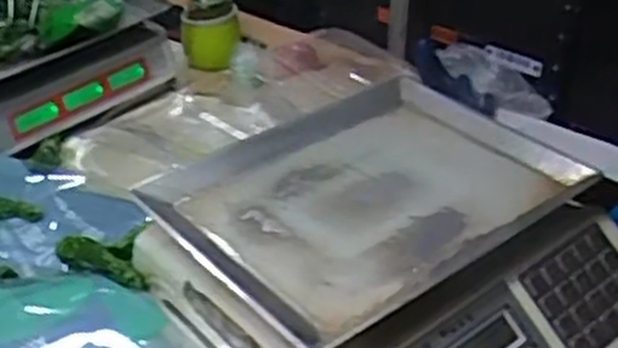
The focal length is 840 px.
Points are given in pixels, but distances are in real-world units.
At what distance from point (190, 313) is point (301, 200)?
0.136m

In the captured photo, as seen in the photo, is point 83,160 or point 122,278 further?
point 83,160

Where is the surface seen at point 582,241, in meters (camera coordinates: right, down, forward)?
(0.237, 0.058, 0.741)

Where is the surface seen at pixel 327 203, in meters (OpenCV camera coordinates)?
(0.017, 0.025, 0.751)

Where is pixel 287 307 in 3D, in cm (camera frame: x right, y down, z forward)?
(-1.6, 9.7, 62.3)

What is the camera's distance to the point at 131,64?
3.453ft

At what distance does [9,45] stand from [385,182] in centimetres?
47.5

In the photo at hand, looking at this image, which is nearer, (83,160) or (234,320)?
(234,320)

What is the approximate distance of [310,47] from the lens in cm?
105.6

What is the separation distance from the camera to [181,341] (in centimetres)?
75.0

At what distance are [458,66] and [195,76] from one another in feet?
1.153

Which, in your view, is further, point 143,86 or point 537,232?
point 143,86

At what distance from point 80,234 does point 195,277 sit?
19.4 centimetres

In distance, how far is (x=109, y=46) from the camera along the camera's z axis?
1.017 meters

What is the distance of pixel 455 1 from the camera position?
104.4 centimetres

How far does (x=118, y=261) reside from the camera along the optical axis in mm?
769

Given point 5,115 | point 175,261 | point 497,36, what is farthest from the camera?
point 497,36

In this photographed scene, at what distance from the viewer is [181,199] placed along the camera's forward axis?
0.742 meters

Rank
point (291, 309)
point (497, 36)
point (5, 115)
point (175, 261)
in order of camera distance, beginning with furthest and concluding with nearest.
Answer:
point (497, 36) → point (5, 115) → point (175, 261) → point (291, 309)

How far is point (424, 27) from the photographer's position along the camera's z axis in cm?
105.8

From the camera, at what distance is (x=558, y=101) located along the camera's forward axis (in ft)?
3.423

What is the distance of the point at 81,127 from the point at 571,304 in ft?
1.945

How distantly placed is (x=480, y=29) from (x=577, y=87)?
0.137 meters
